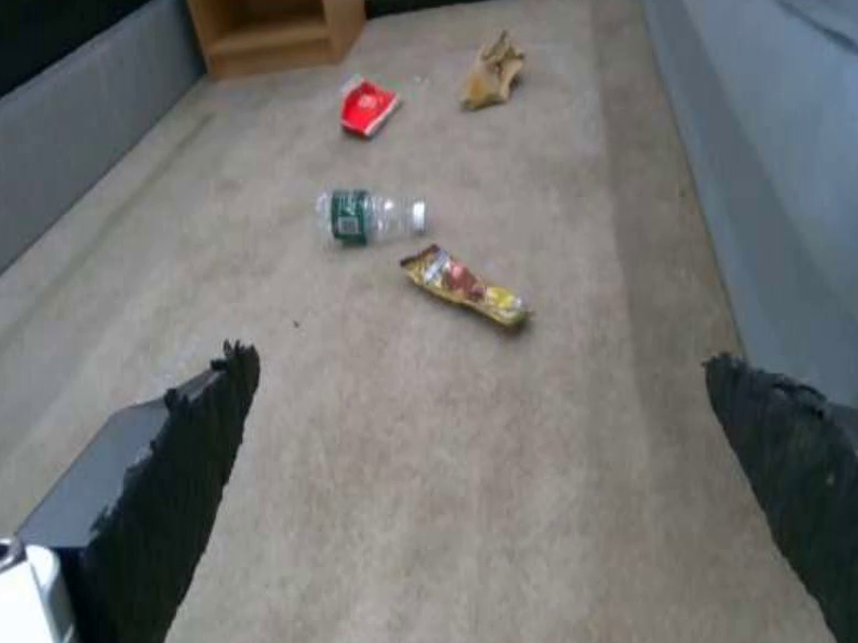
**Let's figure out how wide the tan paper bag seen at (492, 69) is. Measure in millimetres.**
92 millimetres

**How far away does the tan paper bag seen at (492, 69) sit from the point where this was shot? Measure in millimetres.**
1139 millimetres

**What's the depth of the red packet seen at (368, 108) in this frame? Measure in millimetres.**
1135 millimetres

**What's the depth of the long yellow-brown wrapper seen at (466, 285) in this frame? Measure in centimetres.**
72.7 centimetres

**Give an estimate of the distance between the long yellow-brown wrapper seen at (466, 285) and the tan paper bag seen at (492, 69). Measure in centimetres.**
57.4 centimetres

